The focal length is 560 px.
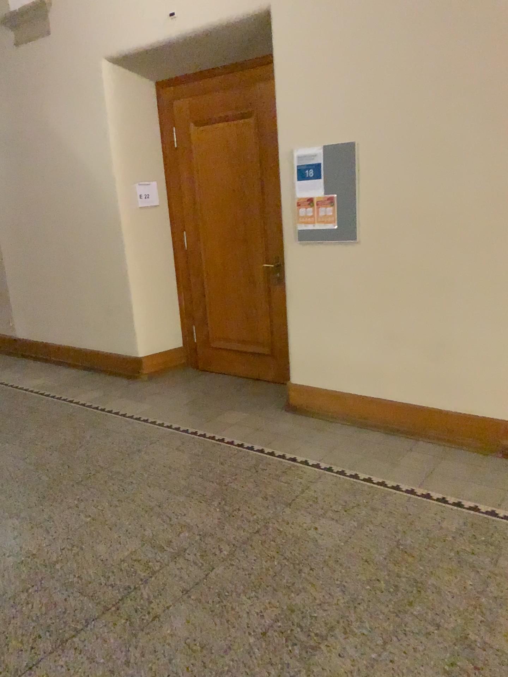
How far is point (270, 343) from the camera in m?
4.71

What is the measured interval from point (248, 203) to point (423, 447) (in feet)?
7.64

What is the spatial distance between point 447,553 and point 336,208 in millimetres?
2069

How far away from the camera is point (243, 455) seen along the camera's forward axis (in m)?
3.48

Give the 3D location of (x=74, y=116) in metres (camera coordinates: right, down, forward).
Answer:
(-1.52, -1.82, 4.77)

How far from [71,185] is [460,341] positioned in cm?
358

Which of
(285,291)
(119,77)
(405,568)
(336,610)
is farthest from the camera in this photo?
(119,77)

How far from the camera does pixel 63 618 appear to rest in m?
2.19

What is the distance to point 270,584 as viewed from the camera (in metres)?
2.31

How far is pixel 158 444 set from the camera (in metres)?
3.71

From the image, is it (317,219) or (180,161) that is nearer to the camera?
(317,219)

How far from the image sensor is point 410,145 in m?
3.17

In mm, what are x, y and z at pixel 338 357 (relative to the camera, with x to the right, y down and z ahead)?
(581, 176, 3801)

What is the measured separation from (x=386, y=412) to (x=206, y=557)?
1636 millimetres

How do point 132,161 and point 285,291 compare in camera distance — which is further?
point 132,161

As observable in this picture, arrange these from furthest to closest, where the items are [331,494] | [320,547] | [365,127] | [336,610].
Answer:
[365,127] > [331,494] > [320,547] > [336,610]

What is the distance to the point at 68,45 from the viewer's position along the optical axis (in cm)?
462

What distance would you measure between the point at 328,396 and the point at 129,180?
8.28ft

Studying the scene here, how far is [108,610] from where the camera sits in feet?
7.30

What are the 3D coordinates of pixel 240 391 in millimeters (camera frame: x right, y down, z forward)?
(-100, 497, 4625)

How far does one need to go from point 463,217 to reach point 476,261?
0.85 feet

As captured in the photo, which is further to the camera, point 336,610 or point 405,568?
point 405,568

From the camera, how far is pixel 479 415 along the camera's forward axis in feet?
10.9
